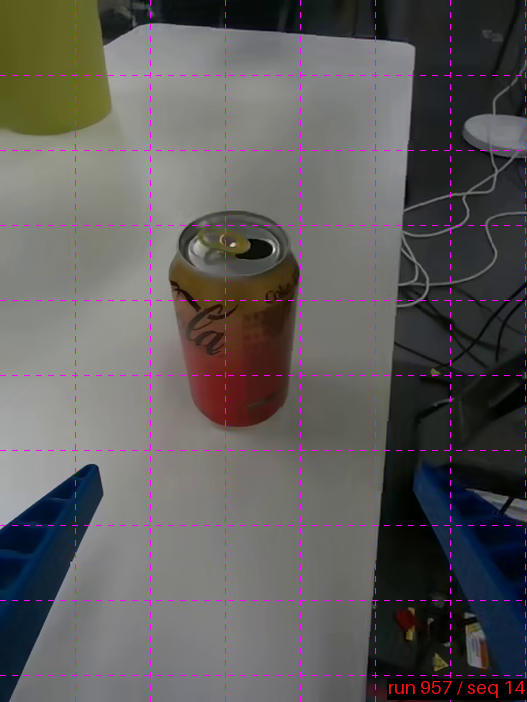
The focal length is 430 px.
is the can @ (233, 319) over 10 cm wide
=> No
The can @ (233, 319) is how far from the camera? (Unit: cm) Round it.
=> 20 cm
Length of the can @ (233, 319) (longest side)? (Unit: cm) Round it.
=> 13 cm
